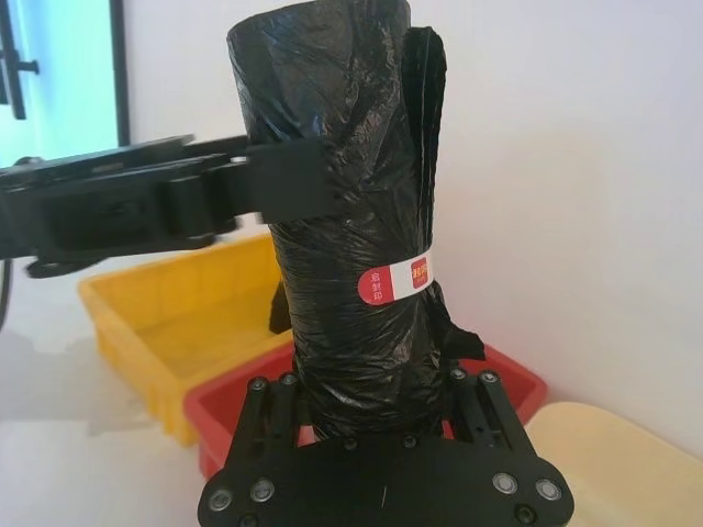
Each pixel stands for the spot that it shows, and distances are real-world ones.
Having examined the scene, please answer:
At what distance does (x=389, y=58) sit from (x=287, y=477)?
0.105 m

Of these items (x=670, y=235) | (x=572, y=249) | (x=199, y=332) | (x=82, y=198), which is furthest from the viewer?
(x=199, y=332)

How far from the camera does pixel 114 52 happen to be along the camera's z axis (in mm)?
758

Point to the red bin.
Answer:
(511,384)

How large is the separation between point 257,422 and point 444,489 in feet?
0.206

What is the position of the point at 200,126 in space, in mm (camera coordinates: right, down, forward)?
(-224, -209, 655)

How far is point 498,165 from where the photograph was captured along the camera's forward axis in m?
0.343

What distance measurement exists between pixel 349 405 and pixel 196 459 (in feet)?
0.838

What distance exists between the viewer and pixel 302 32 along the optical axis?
0.095 m

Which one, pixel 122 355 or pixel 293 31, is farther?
pixel 122 355

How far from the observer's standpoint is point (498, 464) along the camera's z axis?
10.9 centimetres

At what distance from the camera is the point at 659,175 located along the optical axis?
263 mm

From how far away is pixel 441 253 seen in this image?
410 mm

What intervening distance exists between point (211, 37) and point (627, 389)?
24.12 inches

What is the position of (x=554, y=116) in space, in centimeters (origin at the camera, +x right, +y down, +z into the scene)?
(14.3, -10.2, 29.7)

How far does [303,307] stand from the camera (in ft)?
0.418

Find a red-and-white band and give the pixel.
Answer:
(398, 278)

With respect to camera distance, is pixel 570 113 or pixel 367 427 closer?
pixel 367 427

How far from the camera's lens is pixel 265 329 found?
48.1cm
